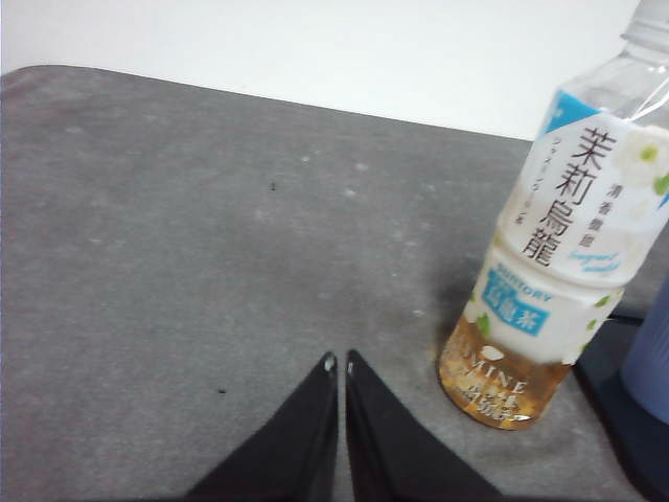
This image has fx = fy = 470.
Q1. How far would I have to move to get from the spot at pixel (66, 195) to the spot at pixel (455, 149) in a straight line? Use centimeters.
A1. 46.7 centimetres

Q2. Is the spot at pixel (147, 291) further away from the camera than the spot at pixel (131, 98)? (yes/no)
A2. No

Q3. Relative to the spot at pixel (66, 195), how far back does the spot at pixel (455, 149) sit? Use centimeters.
A3. 26.2 centimetres

Q4. Depth estimate for the spot at pixel (379, 143), please. Use centimeters.
A4. 61.3 centimetres

